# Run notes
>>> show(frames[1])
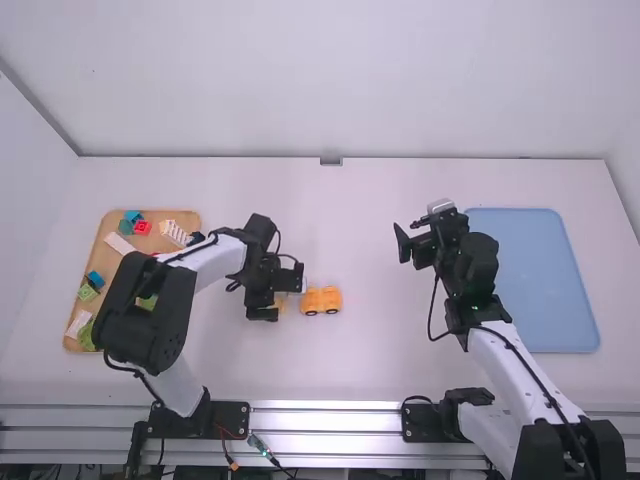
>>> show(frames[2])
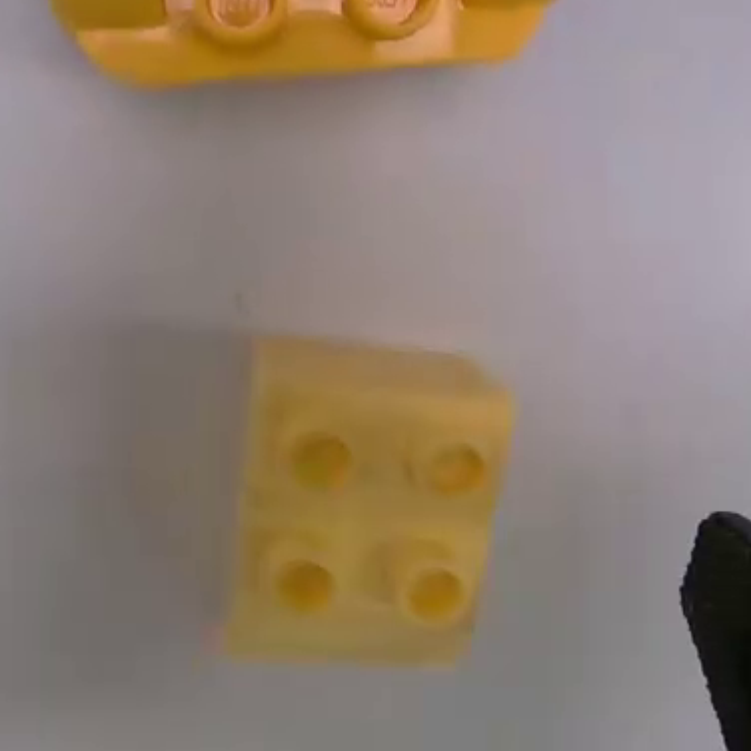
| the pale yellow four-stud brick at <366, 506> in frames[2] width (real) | 3.1 centimeters |
